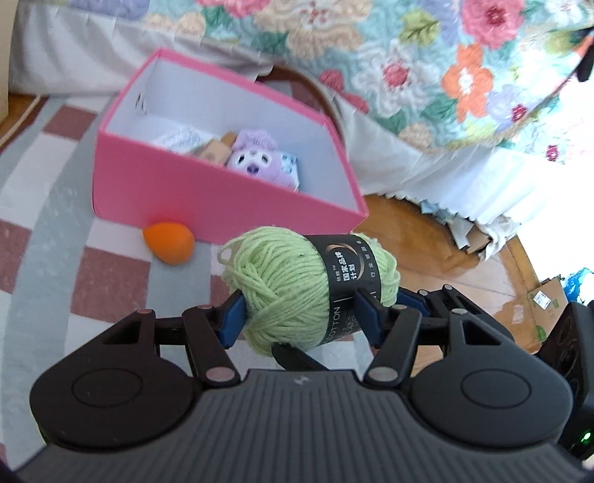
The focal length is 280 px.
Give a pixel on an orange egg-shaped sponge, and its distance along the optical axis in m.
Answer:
(169, 242), 0.235 m

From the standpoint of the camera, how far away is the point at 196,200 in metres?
0.236

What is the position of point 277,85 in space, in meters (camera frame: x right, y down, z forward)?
(-0.040, -0.264, 0.462)

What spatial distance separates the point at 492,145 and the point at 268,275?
0.692 metres

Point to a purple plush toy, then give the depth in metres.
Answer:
(256, 156), 0.355 metres

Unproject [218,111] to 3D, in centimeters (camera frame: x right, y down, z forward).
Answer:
(-12.0, -17.2, 37.1)

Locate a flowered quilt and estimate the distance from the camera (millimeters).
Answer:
(408,67), 357 millimeters

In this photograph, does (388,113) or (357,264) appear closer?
(357,264)

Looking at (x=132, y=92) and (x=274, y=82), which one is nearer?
(x=132, y=92)

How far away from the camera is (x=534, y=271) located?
1.480 metres

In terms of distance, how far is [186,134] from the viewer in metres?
0.336

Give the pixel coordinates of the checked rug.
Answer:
(56, 230)

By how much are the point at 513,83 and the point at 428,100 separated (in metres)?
0.271

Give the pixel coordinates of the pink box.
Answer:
(156, 186)

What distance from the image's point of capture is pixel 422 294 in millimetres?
189

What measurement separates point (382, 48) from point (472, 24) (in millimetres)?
212

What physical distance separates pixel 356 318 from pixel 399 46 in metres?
0.401

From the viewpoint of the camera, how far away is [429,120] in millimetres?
417

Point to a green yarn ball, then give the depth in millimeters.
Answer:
[293,286], 132 millimeters

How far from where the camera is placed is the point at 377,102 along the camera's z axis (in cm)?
41.6

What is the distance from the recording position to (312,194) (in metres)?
0.407

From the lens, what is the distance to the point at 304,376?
60 mm

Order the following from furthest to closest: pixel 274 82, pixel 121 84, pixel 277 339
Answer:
1. pixel 274 82
2. pixel 121 84
3. pixel 277 339
